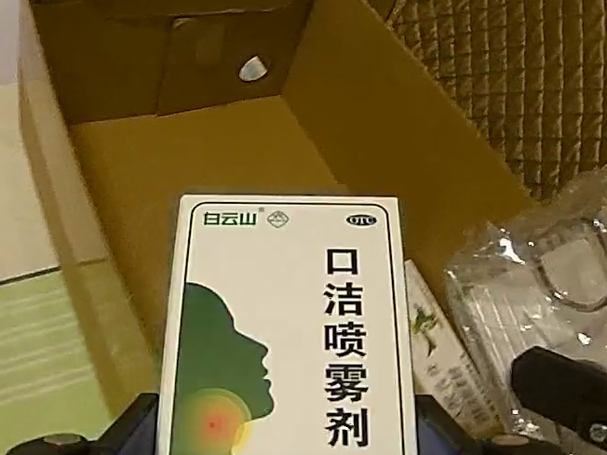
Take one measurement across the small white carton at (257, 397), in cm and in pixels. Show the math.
Physical span: about 5.3 cm
Endpoints: (160, 397), (412, 397)
Apparent span = 412 - 160 = 252 px
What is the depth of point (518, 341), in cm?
19.9
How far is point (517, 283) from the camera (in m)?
0.204
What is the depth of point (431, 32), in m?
0.928
